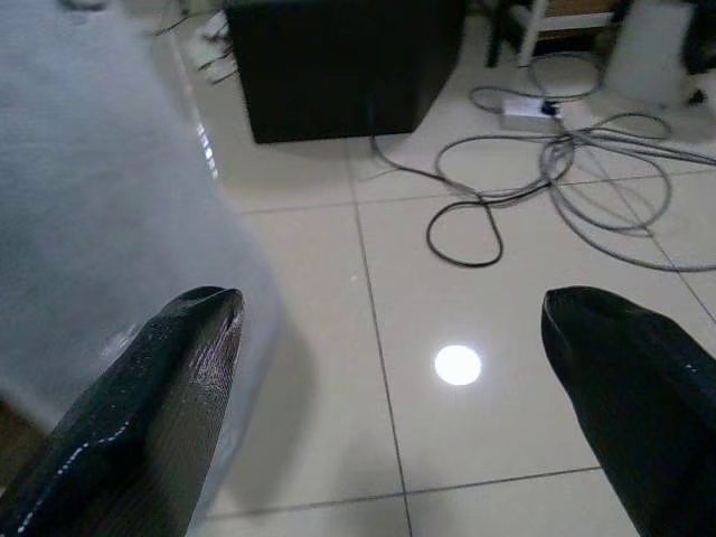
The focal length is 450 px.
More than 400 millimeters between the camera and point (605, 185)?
Yes.
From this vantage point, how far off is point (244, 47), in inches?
I'd say 33.7 inches.
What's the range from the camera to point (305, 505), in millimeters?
Roughly 567 millimeters.
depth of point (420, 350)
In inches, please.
The depth is 27.5 inches.
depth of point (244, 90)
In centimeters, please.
Its depth is about 91.9 centimeters.
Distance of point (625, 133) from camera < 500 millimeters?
No.
